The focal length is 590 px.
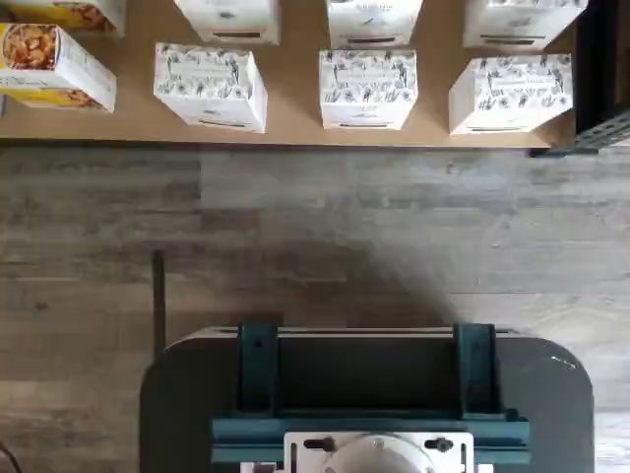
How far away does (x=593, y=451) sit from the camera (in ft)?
2.146

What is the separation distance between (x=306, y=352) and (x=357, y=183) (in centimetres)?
40.6

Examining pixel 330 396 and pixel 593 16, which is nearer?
pixel 330 396

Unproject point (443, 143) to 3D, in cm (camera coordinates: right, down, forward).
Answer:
(18.7, -16.1, 92.3)

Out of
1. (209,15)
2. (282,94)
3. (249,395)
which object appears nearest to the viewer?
(249,395)

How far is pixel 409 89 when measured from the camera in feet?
2.429

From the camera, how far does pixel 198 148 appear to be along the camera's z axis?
3.293 ft

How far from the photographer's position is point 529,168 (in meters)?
0.986

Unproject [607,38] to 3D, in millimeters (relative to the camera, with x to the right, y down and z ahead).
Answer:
(391, -286, 820)

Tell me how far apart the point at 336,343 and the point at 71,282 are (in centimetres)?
55.8

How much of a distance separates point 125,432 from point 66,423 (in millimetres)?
101

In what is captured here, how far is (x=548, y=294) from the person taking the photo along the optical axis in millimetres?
980

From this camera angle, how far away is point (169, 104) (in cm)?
80.3

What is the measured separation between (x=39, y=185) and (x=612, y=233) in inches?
37.63

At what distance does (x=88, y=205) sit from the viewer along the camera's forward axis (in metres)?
1.006

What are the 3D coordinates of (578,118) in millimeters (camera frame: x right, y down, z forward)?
(384, -193, 901)

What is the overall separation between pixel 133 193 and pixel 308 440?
587 mm

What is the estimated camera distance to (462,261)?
3.233ft

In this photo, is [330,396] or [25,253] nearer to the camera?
[330,396]

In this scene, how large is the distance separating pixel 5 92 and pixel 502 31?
0.701m

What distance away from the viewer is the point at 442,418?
60.6 centimetres

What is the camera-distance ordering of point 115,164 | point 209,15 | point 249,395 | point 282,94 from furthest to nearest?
point 115,164, point 282,94, point 209,15, point 249,395

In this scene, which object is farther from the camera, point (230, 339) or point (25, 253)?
point (25, 253)
